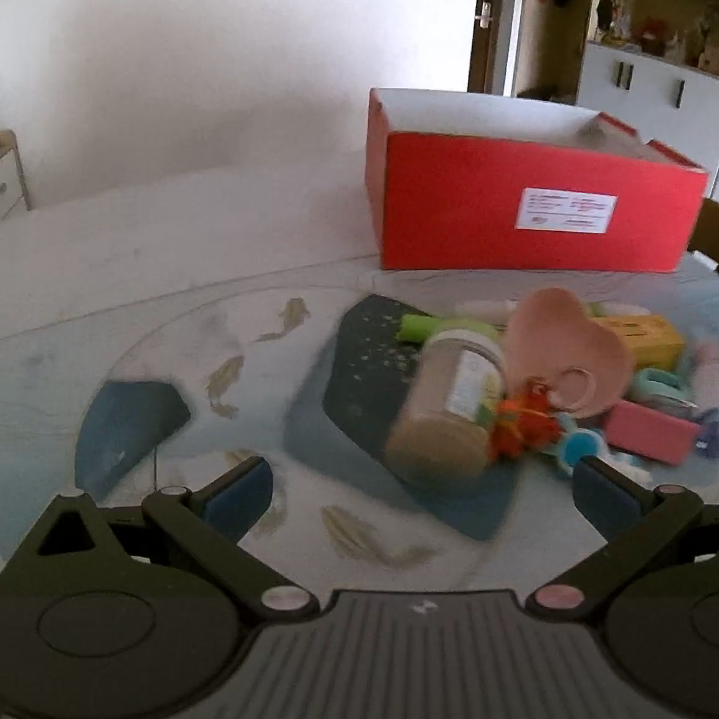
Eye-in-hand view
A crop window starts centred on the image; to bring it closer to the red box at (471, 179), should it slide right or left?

right

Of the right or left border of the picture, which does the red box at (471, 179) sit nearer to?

right

